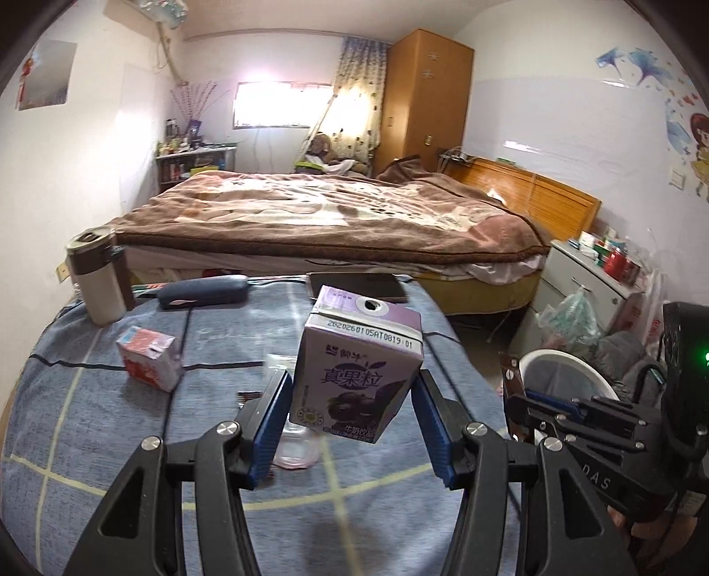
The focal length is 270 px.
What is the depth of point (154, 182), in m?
1.796
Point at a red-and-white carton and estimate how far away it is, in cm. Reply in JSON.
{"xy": [148, 356], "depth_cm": 20.8}
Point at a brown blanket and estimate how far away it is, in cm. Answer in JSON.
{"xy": [319, 212], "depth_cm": 102.0}
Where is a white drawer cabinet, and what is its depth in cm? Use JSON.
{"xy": [584, 283], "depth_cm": 69.9}
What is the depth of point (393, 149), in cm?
210.8
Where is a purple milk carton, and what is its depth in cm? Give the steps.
Position in the image: (359, 367)
Edges: (298, 351), (412, 383)
Apparent size = sqrt((412 - 298)^2 + (383 - 351)^2) = 118 px
Actual size ≈ 4.8 cm
Distance from the camera = focal length * actual size / apparent size = 270 * 4.8 / 118 = 11.0 cm
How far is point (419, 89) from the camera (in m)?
1.619
